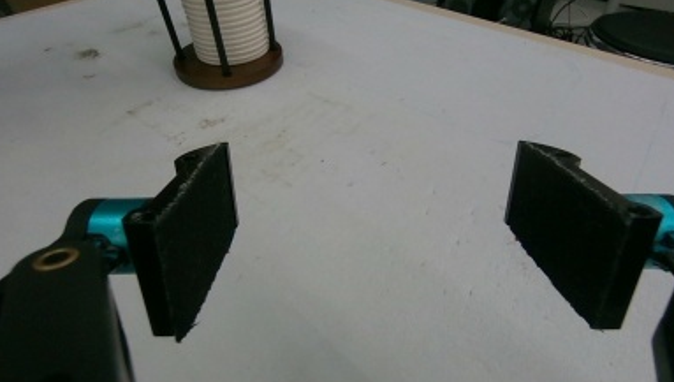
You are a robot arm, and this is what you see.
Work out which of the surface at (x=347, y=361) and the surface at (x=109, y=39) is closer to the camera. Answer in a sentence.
The surface at (x=347, y=361) is nearer the lens.

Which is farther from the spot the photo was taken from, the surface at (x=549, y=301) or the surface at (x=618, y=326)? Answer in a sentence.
The surface at (x=549, y=301) lies farther out.

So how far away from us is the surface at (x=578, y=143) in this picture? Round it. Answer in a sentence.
The camera is 29 cm from the surface at (x=578, y=143).

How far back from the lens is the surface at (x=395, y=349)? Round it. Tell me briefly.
About 18 cm from the camera.

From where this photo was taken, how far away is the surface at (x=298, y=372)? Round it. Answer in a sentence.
It's about 18 cm away.

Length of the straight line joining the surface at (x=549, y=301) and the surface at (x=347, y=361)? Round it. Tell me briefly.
About 11 cm, straight-line.

